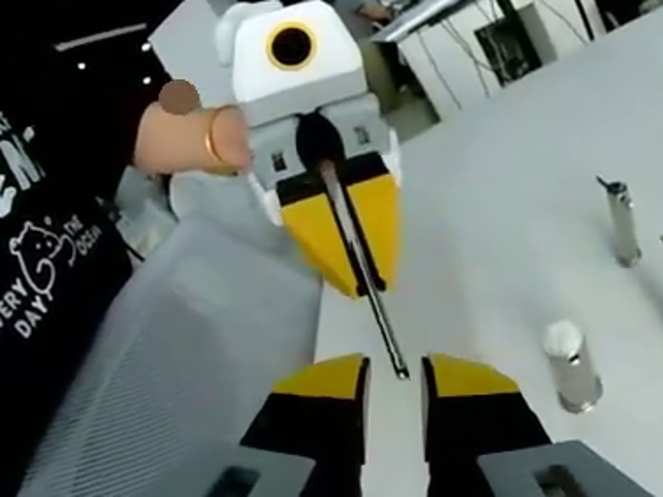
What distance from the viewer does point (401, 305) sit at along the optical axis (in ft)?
1.027

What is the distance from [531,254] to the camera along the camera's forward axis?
258mm

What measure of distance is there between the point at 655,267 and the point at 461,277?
0.508 ft

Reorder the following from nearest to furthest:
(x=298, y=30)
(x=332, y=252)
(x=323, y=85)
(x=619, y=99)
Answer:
1. (x=332, y=252)
2. (x=298, y=30)
3. (x=323, y=85)
4. (x=619, y=99)

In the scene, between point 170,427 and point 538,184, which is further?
point 538,184

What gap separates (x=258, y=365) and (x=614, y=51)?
62.8 centimetres

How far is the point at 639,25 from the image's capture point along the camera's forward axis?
0.378m

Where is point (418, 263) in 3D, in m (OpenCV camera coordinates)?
(0.081, 0.015, 0.341)

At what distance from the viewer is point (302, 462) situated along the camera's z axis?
0.221ft

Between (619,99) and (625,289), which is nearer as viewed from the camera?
(625,289)

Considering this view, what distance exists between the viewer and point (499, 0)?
64.6 cm

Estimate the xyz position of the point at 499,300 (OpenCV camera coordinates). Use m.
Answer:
(0.120, 0.041, 0.249)

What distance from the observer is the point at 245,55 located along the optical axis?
179mm

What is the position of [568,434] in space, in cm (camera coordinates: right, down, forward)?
(11.8, 10.5, 15.0)

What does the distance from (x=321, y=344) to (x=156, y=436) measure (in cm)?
17.4

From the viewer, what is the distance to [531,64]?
28.43 inches

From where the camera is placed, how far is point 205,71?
4093mm

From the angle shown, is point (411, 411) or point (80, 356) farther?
point (80, 356)

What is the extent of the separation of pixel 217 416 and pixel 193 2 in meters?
4.822

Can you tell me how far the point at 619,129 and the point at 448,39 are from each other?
5.473 ft

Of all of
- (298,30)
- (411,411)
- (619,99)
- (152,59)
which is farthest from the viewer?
(152,59)

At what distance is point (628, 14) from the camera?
1273mm

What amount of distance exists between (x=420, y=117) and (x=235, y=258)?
280.1cm
